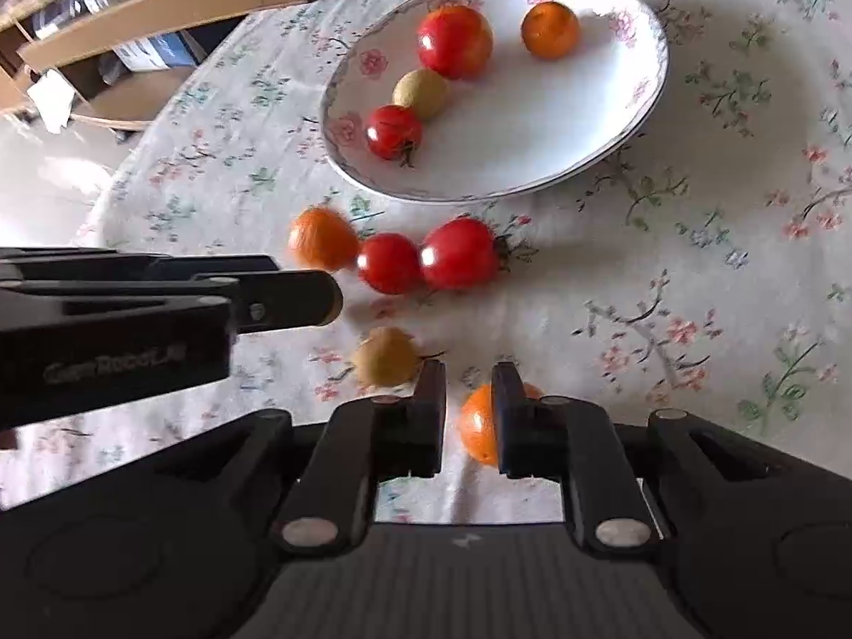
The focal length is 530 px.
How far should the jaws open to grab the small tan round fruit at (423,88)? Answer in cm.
2.8 cm
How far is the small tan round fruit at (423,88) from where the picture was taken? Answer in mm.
271 mm
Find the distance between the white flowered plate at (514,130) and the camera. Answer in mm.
267 mm
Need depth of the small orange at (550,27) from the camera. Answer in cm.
27.0 cm
